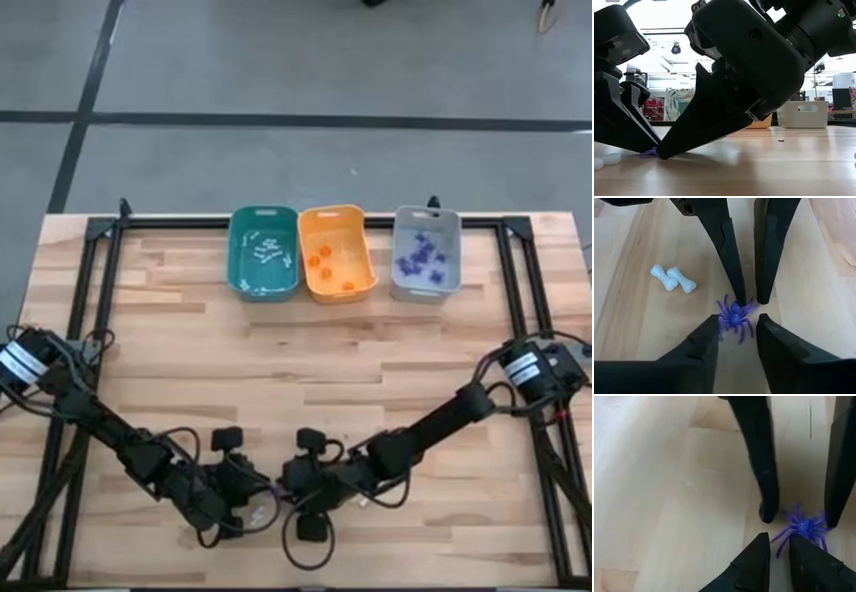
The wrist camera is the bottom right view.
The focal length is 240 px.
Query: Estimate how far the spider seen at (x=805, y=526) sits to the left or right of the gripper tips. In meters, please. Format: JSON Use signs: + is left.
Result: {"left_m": -0.013}
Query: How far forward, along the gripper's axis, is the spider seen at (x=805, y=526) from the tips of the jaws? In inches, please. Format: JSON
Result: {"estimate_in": 0.4}
